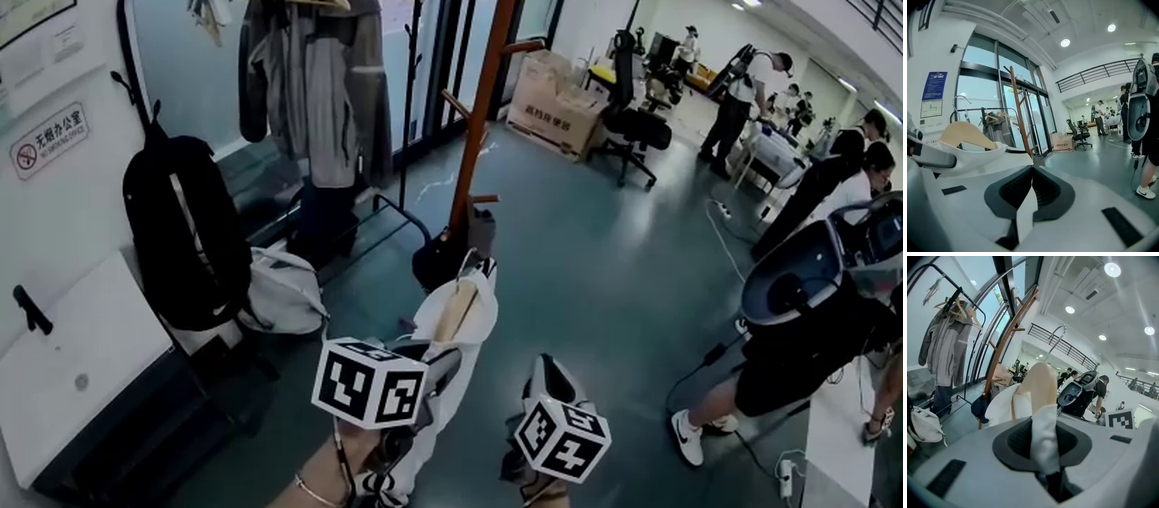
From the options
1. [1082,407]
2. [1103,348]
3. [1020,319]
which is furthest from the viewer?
[1103,348]

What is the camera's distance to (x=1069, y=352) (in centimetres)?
466.2

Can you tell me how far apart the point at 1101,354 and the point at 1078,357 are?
2.598m

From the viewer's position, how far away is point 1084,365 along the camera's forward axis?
5.004 meters

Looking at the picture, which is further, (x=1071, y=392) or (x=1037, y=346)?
(x=1037, y=346)

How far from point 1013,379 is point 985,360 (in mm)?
1238

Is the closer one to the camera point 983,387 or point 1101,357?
point 983,387

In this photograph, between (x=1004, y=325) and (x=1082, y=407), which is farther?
(x=1004, y=325)

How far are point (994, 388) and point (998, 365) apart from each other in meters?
2.288

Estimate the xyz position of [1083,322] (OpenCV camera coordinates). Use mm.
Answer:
(3349, -4136, 3511)

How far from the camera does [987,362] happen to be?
2.223 meters

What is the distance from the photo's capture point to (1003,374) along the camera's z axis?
8.567 feet

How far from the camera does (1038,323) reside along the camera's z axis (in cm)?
400.8

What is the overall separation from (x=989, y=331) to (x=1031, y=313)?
2766 mm

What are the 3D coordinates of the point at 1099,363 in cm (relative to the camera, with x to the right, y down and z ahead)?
(589.5, -166.8, 503.0)

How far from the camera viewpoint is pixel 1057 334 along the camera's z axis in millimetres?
4283

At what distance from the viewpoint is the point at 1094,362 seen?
501.3 centimetres

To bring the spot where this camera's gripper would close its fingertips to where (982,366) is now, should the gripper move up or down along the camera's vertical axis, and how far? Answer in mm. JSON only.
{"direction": "up", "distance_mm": 498}

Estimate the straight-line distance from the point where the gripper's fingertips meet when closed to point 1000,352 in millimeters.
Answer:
499

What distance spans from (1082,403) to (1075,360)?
194.99 inches

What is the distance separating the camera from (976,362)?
1.571 meters

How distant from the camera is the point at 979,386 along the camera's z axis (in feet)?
6.296

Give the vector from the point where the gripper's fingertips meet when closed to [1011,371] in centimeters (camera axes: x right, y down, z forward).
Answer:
(-107.9, -58.3, 356.9)

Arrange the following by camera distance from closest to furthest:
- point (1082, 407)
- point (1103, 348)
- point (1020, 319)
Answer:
1. point (1082, 407)
2. point (1020, 319)
3. point (1103, 348)

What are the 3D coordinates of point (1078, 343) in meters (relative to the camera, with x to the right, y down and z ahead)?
(3.342, -2.871, 4.524)

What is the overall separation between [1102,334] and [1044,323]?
14.365 feet

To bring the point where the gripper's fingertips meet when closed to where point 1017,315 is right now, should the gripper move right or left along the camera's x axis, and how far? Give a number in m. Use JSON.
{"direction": "left", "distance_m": 0.138}
